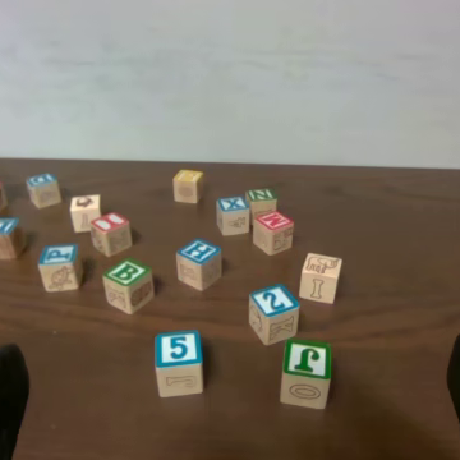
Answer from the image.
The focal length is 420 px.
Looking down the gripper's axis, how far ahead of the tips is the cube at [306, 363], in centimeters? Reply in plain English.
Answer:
Close to 13.4 centimetres.
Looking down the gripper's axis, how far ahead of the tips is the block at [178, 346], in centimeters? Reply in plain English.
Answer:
Close to 14.7 centimetres.
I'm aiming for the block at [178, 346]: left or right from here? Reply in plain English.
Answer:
Left, no doubt.
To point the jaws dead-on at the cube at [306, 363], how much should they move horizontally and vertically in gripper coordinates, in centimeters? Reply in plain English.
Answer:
The sideways and vertical offset from the gripper's axis to the cube at [306, 363] is 4.8 centimetres to the right and 11.8 centimetres down.
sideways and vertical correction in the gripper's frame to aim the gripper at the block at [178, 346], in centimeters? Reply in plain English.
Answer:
It's 3.5 centimetres to the left and 11.6 centimetres down in the gripper's frame.
